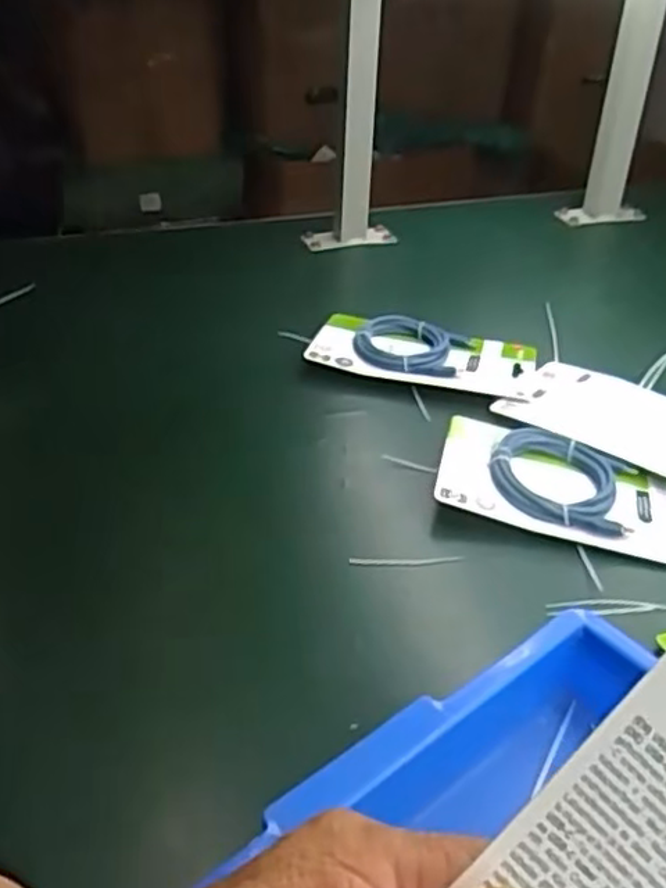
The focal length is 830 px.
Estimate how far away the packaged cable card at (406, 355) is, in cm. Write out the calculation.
Endpoints: (313, 335), (536, 369)
Physical size ≈ 18.6 cm
Size in the image = sqrt((536 - 313)^2 + (369 - 335)^2) = 226 px
Depth = focal length * physical size / size in the image = 830 * 18.6 / 226 = 68.3 cm
